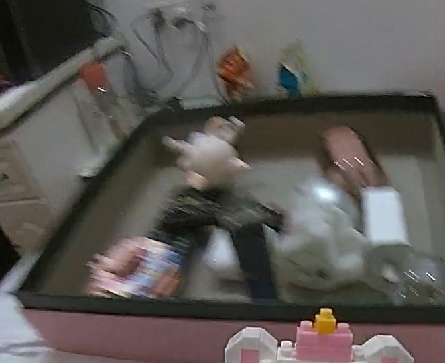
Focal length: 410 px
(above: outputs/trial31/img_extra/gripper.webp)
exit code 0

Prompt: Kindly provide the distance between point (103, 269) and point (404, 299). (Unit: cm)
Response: 18.0 cm

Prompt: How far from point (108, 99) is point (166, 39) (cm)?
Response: 28.0 cm

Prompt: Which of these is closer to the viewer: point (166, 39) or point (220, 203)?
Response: point (220, 203)

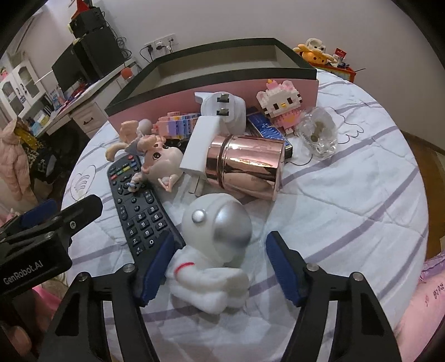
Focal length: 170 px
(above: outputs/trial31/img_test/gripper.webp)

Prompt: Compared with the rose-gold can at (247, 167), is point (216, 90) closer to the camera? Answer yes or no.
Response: no

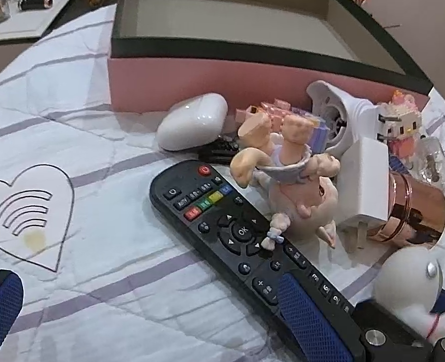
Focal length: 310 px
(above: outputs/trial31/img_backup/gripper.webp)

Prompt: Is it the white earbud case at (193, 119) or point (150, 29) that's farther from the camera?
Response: point (150, 29)

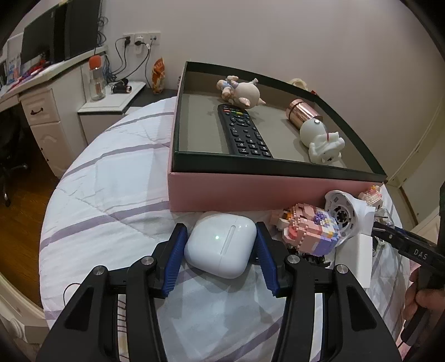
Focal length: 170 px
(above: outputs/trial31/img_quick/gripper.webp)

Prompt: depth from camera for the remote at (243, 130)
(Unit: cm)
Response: 18.7 cm

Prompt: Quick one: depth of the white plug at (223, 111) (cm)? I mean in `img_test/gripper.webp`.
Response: 13.5 cm

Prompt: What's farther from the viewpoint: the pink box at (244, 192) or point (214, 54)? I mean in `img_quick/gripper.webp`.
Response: point (214, 54)

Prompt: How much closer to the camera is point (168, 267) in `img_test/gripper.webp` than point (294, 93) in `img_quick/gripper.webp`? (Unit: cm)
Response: 20.2 cm

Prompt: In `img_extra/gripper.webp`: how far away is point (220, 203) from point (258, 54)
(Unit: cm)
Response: 93.9 cm

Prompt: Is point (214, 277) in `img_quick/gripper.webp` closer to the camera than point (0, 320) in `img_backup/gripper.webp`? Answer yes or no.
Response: no

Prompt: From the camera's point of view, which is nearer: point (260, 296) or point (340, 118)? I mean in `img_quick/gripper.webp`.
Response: point (260, 296)

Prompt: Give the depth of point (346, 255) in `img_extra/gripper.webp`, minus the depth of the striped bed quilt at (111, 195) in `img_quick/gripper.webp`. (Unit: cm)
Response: 10.4 cm

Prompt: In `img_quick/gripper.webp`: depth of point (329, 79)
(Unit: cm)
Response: 87.4 cm

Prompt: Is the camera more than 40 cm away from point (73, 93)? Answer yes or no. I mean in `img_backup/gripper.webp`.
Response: no

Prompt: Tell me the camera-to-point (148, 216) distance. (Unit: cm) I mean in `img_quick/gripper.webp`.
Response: 12.0 cm

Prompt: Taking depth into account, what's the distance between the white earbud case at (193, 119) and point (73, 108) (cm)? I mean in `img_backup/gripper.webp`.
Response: 8.9 cm

